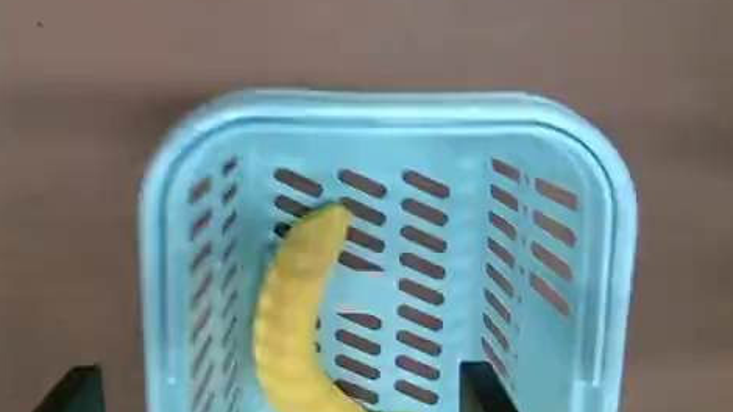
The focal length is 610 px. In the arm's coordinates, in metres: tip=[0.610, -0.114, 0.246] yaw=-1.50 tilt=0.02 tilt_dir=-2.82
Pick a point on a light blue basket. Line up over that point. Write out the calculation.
Light blue basket: pixel (493, 206)
Where the gripper would land: (306, 191)
Gap right in the picture ~ 0.114 m
Gap up in the picture ~ -0.006 m
Picture right, in the arm's axes = (cos(yaw), sin(yaw)) = (cos(-1.50), sin(-1.50)) = (0.071, -0.997)
Picture up, in the arm's axes = (-sin(yaw), cos(yaw)) = (0.997, 0.071)
Move = gap right * picture right + gap up * picture up = 0.114 * (0.071, -0.997) + (-0.006) * (0.997, 0.071) = (0.002, -0.114) m
Target = tip + move = (0.610, -0.114) + (0.002, -0.114) = (0.612, -0.228) m
Distance to move = sqrt(0.002**2 + (-0.114)**2) = 0.114 m
Lined up before moving (within 0.02 m)? 0.114 >= 0.02, so no
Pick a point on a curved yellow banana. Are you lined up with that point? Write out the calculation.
Curved yellow banana: pixel (309, 403)
Where the gripper would land: (306, 191)
Gap right in the picture ~ 0.001 m
Gap up in the picture ~ -0.138 m
Picture right, in the arm's axes = (cos(yaw), sin(yaw)) = (cos(-1.50), sin(-1.50)) = (0.071, -0.997)
Picture up, in the arm's axes = (-sin(yaw), cos(yaw)) = (0.997, 0.071)
Move = gap right * picture right + gap up * picture up = 0.001 * (0.071, -0.997) + (-0.138) * (0.997, 0.071) = (-0.138, -0.011) m
Target = tip + move = (0.610, -0.114) + (-0.138, -0.011) = (0.472, -0.125) m
Distance to move = sqrt((-0.138)**2 + (-0.011)**2) = 0.138 m
Lined up (within 0.02 m)? 0.138 >= 0.02, so no
